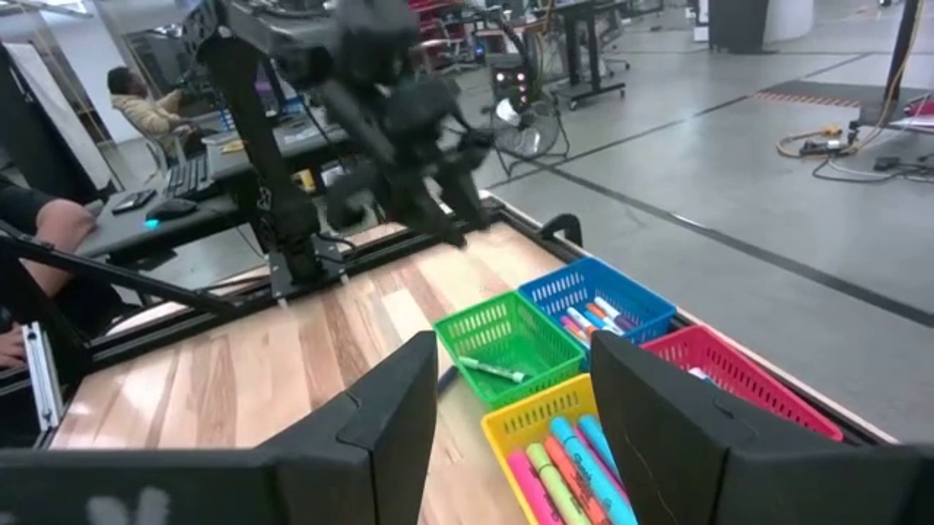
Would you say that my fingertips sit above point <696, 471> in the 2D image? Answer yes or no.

Yes.

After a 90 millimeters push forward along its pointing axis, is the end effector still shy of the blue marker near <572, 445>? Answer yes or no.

Yes.

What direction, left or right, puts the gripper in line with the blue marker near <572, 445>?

Right.

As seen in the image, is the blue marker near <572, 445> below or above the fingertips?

Below.

